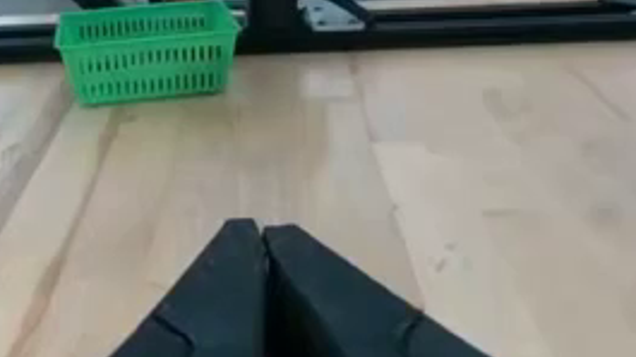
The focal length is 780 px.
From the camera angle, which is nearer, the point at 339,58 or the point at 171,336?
the point at 171,336

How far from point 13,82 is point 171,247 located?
33.9 centimetres

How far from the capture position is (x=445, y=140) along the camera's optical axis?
0.569 metres

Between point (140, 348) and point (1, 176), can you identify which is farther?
point (1, 176)

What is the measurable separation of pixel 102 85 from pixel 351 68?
8.80 inches

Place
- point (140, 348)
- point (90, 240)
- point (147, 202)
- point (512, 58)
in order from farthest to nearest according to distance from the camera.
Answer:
point (512, 58) > point (147, 202) > point (90, 240) > point (140, 348)

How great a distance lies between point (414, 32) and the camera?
2.464 ft

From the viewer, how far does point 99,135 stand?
0.577 metres

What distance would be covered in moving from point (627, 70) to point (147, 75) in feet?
1.298

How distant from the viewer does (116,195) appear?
49.2 cm

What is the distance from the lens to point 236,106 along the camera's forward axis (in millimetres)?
626

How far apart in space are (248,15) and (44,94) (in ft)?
0.695

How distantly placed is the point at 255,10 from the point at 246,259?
0.660m

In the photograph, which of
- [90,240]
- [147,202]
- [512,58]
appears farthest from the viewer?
[512,58]

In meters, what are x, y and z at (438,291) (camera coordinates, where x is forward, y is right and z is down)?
(0.408, 0.057, 0.055)

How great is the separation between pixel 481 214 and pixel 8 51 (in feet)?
1.620

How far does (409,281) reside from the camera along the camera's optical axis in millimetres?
416

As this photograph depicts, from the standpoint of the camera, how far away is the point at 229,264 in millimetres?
89

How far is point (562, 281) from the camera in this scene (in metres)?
0.419

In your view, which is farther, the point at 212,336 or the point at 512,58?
the point at 512,58

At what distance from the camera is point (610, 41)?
29.94 inches

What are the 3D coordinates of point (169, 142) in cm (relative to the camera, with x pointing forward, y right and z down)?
(56.4, -11.0, -2.6)

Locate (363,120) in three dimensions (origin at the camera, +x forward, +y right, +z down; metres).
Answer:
(0.600, 0.031, -0.044)
